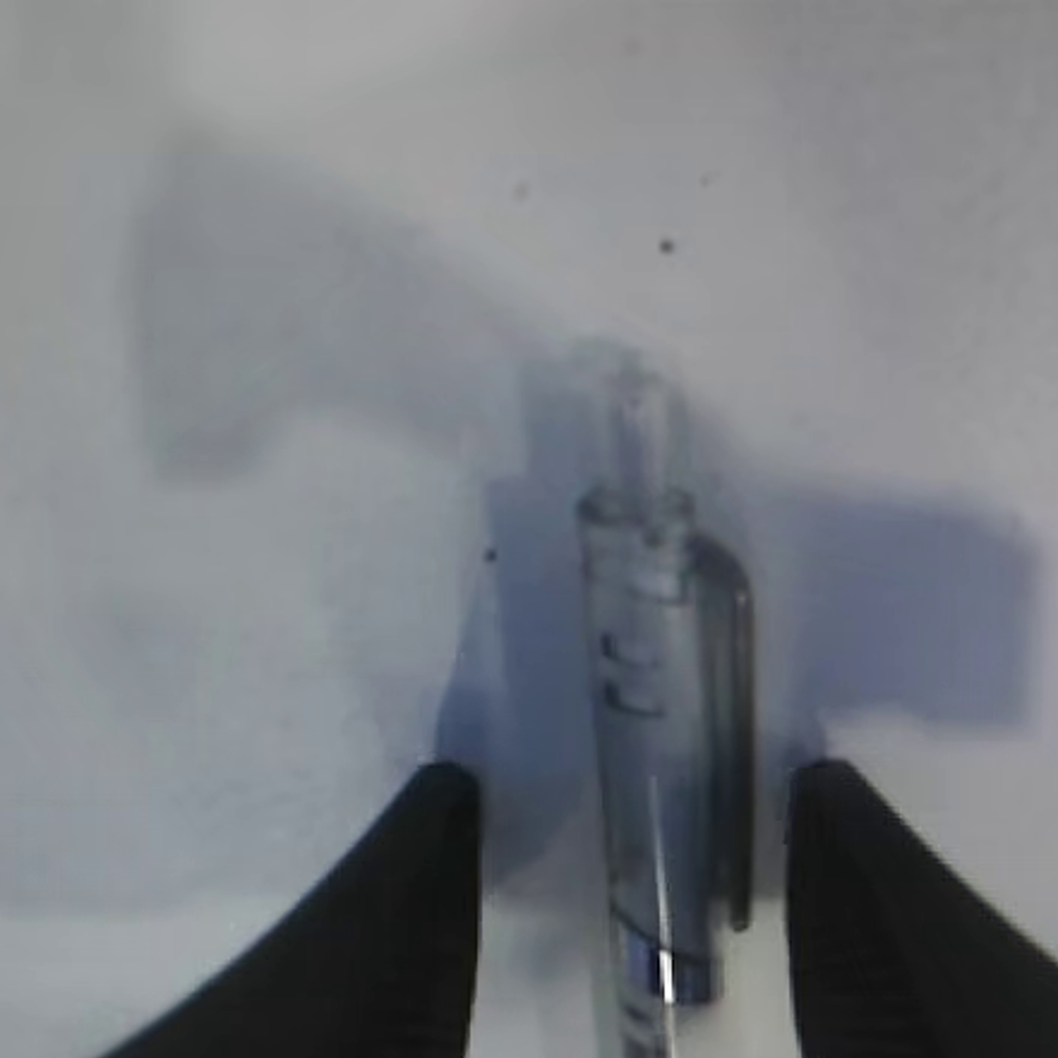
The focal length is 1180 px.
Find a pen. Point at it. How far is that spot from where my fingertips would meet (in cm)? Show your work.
Where the fingertips would meet: at (636, 845), depth ≈ 12.0 cm
Pen: at (670, 598), depth ≈ 10.2 cm
Forward = object depth - fingertip depth = 10.2 - 12.0 = -1.8 cm
Right of the fingertips ≈ 0.3 cm
Down from the fingertips ≈ -2.6 cm
Distance = √(forward² + right² + down²) = √((-1.8)² + 0.3² + (-2.6)²) = 3.2 cm
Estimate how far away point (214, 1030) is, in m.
0.07
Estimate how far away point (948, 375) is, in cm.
10.4
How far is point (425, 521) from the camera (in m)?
0.11
